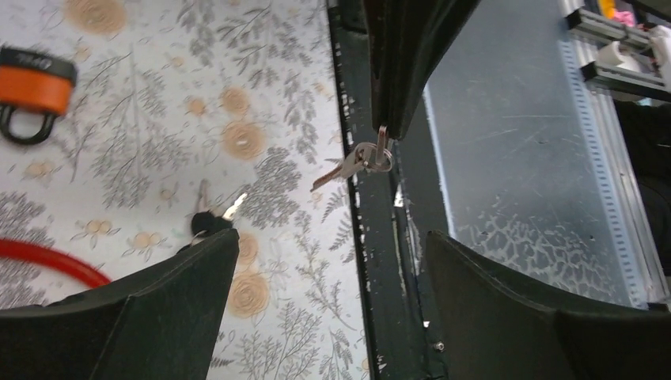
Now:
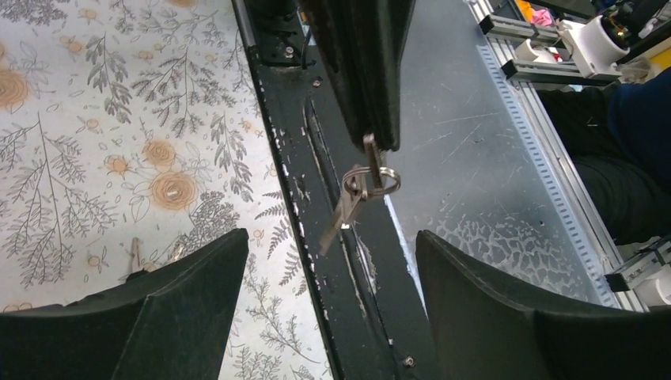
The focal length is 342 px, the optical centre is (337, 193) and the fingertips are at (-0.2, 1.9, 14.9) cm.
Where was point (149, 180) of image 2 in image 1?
[223, 126]
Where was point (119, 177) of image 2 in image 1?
[196, 119]
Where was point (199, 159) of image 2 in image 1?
[271, 113]
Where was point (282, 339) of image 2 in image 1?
[324, 301]
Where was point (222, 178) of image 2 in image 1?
[290, 136]
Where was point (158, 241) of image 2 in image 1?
[224, 187]
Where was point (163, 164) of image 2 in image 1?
[237, 112]
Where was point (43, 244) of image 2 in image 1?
[125, 170]
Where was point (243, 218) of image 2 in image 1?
[304, 179]
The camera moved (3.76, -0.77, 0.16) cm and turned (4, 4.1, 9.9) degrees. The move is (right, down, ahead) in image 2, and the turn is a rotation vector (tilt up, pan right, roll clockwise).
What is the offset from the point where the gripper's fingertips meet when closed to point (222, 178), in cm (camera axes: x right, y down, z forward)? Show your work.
Match in image 1: (290, 136)
Lens distortion: small
Corrected for the turn = (290, 136) rotated by (-4, -4.1, -9.9) degrees = (258, 171)
Disparity in x = 258 − 222 = 36 px
Pixels from centre = 258 − 337 = -79 px
Depth = (focal length × move right − pixels from centre × move ahead) ÷ disparity = (342 × 3.76 − (-79) × 0.16) ÷ 36 = (1285.92 − (-12.64)) ÷ 36 = 1298.56 ÷ 36 = 36.1 cm
Right of the camera = (x − centre x) × depth ÷ focal length = (222 − 337) × 36.1 ÷ 342 = -12.1 cm
Down from the camera = (y − centre y) × depth ÷ focal length = (178 − 193) × 36.1 ÷ 342 = -1.6 cm
Offset = (right, down, depth) − fingertips = (-12.1, -1.6, 36.1) − (-0.2, 1.9, 14.9) = (-11.9, -3.5, 21.2) cm
If I closed now, would that point be between the fingertips? no
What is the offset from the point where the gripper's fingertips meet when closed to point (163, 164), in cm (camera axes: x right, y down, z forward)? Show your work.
Match in image 1: (237, 112)
Lens distortion: small
Corrected for the turn = (237, 112) rotated by (-4, -4.1, -9.9) degrees = (201, 156)
Disparity in x = 201 − 163 = 38 px
Pixels from centre = 201 − 337 = -136 px
Depth = (focal length × move right − pixels from centre × move ahead) ÷ disparity = (342 × 3.76 − (-136) × 0.16) ÷ 38 = (1285.92 − (-21.76)) ÷ 38 = 1307.68 ÷ 38 = 34.4 cm
Right of the camera ≈ -17.6 cm
Down from the camera ≈ -3.0 cm
Offset = (right, down, depth) − fingertips = (-17.6, -3.0, 34.4) − (-0.2, 1.9, 14.9) = (-17.4, -4.9, 19.5) cm
If I closed now, would that point be between the fingertips? no
